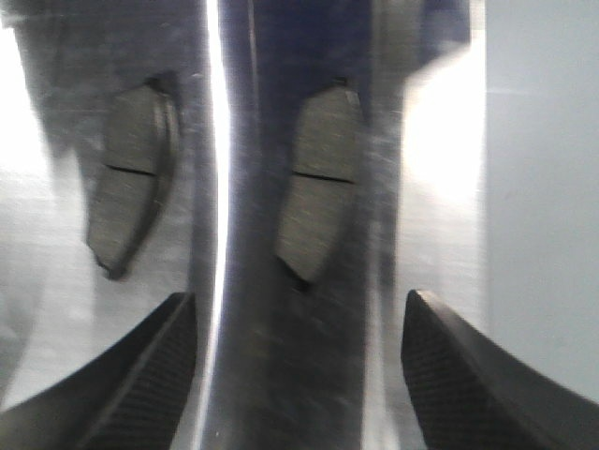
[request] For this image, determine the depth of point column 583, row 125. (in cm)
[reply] 90.8
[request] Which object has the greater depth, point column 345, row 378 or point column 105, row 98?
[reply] point column 105, row 98
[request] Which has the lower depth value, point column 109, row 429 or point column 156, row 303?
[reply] point column 109, row 429
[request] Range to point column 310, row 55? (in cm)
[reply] 25.4
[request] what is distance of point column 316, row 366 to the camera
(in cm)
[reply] 23.9
